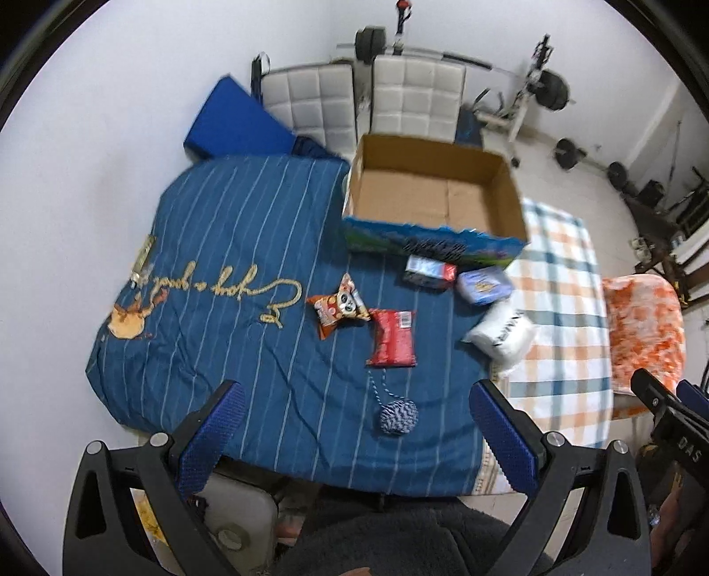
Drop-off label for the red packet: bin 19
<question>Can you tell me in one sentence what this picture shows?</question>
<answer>A gripper's two padded jaws reach toward a table covered in striped and checked cloths, with an open cardboard box and several small packets on it, and gym weights in the background.</answer>
<question>From the camera, how far is the surface at (532, 176)? Tell me briefly.</question>
<answer>Around 1581 mm.</answer>
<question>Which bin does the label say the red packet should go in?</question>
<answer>The label says it should go in bin 19.</answer>
<question>Depth of the yarn ball at (398, 418) from the viewer? Tell me briefly.</question>
<answer>About 371 mm.</answer>
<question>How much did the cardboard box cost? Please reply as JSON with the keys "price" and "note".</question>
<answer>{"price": null, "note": "The photo can't show what the box cost."}</answer>
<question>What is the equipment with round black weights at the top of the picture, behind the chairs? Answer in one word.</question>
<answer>Barbell</answer>
<question>how far away is the empty box at (432, 202) from the camera in this shot
Tell me briefly.</question>
<answer>561 mm or so.</answer>
